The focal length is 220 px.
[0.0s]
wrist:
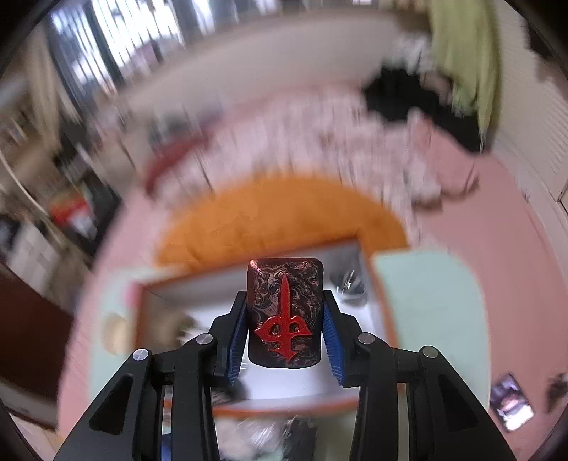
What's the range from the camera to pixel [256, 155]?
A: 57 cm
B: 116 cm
A: 57 cm

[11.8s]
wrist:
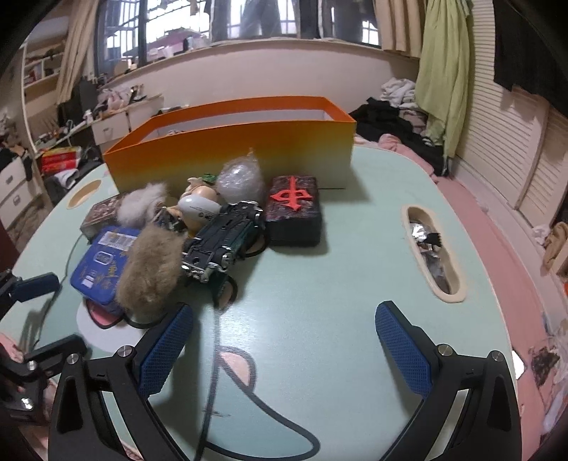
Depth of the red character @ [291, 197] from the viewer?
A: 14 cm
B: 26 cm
A: 14 cm

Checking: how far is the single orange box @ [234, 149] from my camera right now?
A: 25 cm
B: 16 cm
B: 16 cm

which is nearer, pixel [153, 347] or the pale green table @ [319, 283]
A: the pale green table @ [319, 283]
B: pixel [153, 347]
B: pixel [153, 347]

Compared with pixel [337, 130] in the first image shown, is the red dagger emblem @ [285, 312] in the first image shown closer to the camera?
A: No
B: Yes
B: Yes

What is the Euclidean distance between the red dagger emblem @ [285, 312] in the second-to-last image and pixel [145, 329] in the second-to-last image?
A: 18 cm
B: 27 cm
A: 18 cm

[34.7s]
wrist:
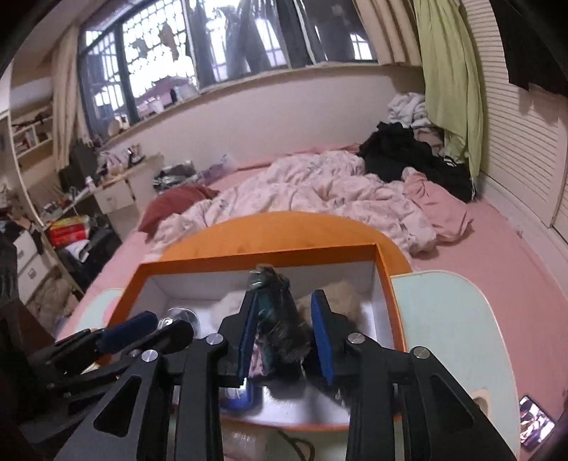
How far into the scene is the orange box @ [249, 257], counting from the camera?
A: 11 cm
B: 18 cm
B: 18 cm

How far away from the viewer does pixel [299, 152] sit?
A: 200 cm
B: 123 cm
B: 123 cm

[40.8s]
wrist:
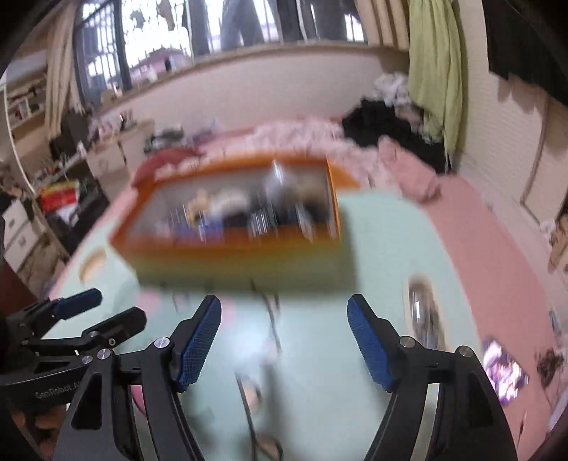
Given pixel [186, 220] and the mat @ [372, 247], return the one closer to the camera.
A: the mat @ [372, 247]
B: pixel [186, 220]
A: the mat @ [372, 247]

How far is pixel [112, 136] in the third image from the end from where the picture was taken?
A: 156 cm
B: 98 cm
B: 98 cm

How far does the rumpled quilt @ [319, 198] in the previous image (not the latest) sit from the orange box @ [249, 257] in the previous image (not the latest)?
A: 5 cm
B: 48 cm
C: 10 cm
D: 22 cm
B: 48 cm

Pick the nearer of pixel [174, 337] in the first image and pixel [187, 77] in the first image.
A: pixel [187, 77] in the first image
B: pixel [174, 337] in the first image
B: pixel [174, 337] in the first image

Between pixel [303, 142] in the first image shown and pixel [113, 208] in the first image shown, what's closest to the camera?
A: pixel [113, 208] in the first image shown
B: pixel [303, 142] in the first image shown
B: pixel [303, 142] in the first image shown

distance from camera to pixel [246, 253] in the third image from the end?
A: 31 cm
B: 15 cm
B: 15 cm

